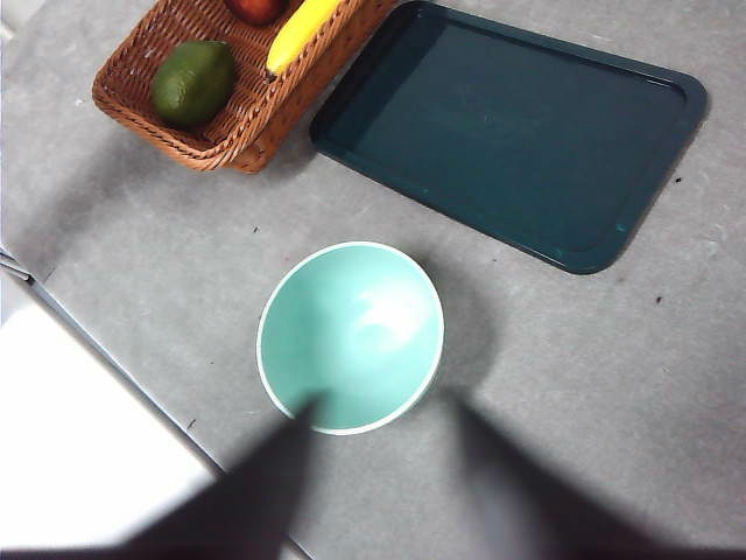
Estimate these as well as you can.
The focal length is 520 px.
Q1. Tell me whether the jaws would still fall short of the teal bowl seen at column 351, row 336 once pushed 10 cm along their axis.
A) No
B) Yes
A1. B

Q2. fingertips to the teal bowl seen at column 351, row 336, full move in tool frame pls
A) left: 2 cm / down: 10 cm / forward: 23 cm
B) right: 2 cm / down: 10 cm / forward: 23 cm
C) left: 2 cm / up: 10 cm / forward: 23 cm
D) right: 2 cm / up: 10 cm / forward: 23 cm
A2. A

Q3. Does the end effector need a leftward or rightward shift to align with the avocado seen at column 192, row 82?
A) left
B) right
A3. A

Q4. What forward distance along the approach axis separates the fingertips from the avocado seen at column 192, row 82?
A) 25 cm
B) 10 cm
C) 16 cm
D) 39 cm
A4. D

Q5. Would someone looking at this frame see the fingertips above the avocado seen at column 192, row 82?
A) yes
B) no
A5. B

